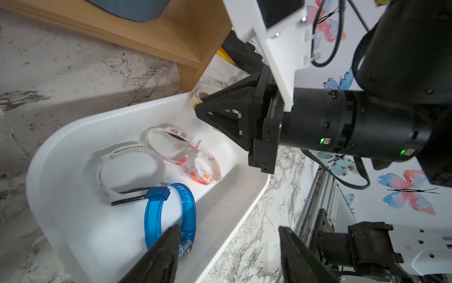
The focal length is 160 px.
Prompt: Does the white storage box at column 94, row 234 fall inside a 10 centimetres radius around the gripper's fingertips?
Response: No.

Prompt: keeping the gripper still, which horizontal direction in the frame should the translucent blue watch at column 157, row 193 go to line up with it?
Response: Right.

